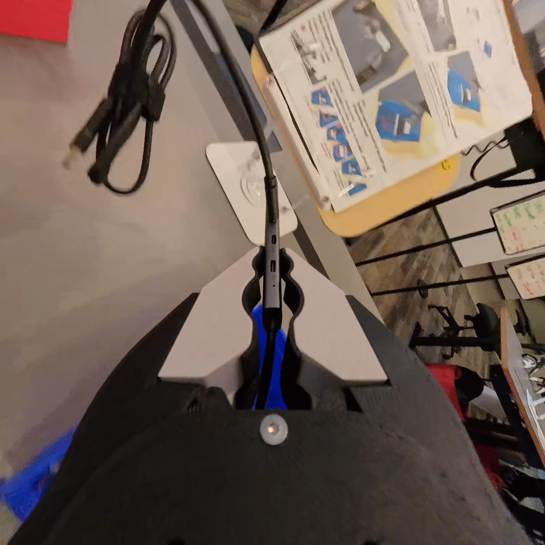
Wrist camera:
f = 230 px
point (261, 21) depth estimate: 195.7 centimetres
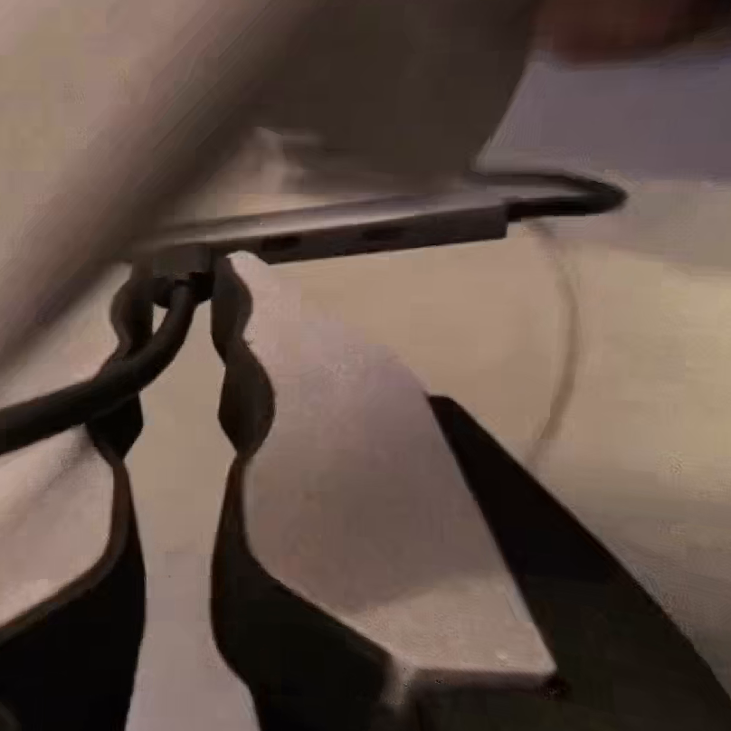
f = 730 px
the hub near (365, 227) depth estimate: 13.2 centimetres
